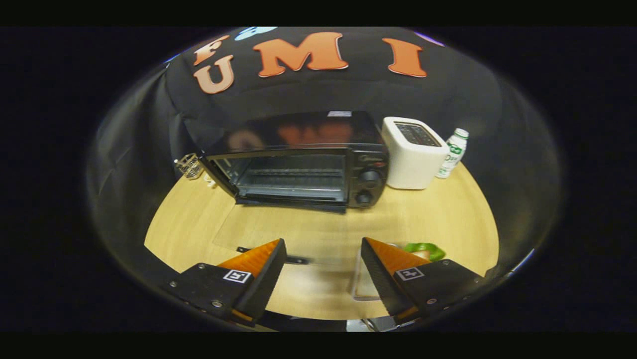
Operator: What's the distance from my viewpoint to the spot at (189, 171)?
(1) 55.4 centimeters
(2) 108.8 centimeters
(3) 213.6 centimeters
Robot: 1
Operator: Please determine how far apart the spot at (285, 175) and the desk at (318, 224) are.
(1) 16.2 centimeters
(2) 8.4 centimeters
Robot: 1
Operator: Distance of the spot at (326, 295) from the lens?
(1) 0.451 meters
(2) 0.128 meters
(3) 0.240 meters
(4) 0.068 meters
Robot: 3
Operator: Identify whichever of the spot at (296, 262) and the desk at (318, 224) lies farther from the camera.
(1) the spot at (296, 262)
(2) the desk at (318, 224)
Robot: 2
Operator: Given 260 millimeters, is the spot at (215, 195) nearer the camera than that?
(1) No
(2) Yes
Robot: 1
